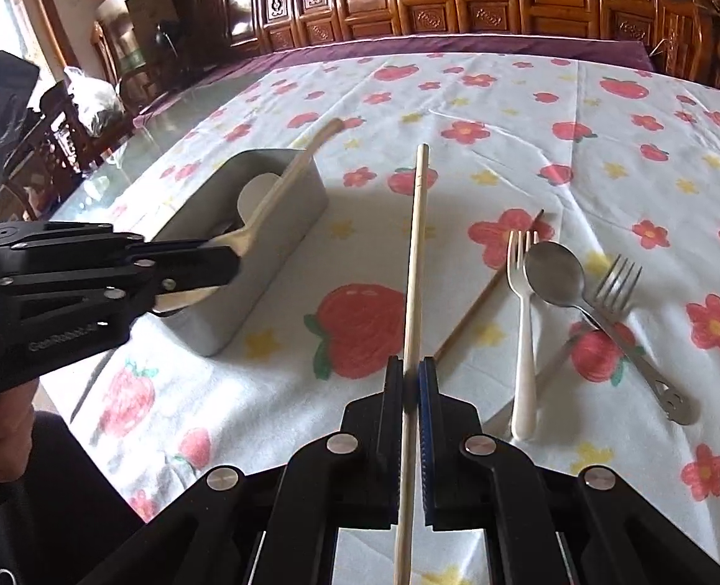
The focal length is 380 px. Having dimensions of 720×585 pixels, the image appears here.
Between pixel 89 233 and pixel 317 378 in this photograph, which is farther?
pixel 317 378

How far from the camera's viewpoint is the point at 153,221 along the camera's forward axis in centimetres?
47.9

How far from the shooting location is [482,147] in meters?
0.38

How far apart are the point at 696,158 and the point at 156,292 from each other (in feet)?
1.63

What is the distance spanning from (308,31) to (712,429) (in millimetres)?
1753

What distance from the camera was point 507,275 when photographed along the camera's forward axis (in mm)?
267

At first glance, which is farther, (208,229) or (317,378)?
(208,229)

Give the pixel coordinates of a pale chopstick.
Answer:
[416,279]

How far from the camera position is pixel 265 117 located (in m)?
0.60

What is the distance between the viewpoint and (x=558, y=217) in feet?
0.94

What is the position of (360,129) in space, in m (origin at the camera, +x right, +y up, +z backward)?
(-0.003, 0.211, -0.469)

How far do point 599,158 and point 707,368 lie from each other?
247 millimetres

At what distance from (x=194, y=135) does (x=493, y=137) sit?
0.57 m

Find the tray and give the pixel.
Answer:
(239, 291)

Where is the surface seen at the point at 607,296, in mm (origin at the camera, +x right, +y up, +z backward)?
(172, -4, -228)

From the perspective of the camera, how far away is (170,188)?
52.9 cm

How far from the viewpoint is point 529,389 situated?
0.20m

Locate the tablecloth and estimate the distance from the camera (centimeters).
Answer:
(661, 155), 30.2 centimeters

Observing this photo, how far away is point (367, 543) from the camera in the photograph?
0.18m

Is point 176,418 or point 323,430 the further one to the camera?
point 176,418
